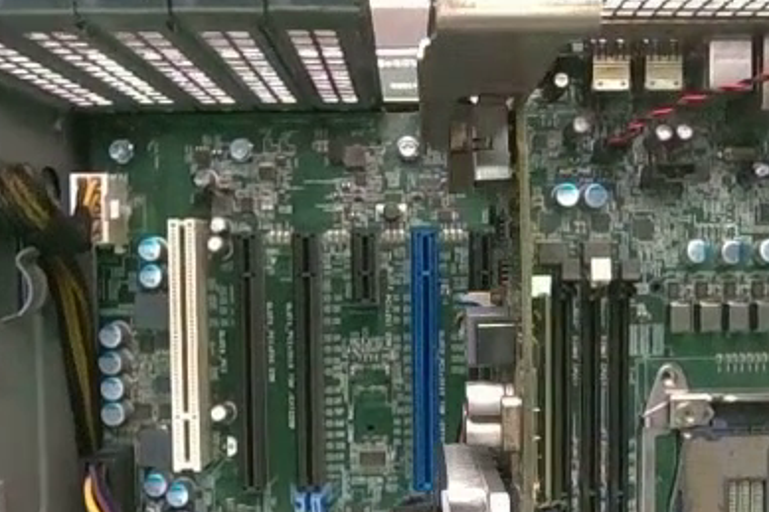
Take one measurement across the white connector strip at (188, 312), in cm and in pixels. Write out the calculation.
Actual span ≈ 8.6 cm
Edges: (187, 218), (190, 471)
Span in pixels = √((190 - 187)² + (471 - 218)²) = 253 px
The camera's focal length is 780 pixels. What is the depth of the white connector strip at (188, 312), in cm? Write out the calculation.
Depth = focal length · actual span / span in pixels = 780 · 8.6 / 253 = 26.5 cm
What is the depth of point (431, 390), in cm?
27.5
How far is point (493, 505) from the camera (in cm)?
13.1
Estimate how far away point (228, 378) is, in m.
0.276
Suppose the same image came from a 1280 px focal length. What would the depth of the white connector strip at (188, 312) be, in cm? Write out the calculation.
Depth = focal length · actual span / span in pixels = 1280 · 8.6 / 253 = 43.5 cm
